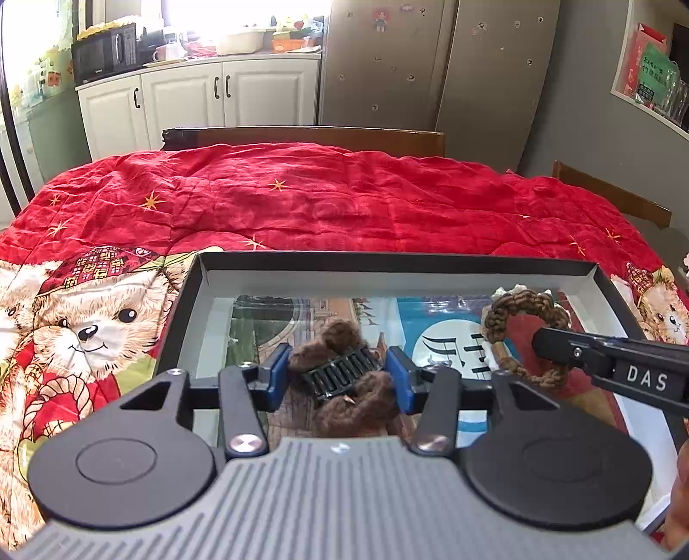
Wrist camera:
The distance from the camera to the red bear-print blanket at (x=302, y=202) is 29.3 cm.
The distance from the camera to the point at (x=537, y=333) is 17.3 cm.
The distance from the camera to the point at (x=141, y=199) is 27.9 cm.
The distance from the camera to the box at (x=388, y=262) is 20.1 cm.
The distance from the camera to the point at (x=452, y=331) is 19.6 cm.
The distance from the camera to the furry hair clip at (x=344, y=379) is 14.0 cm.
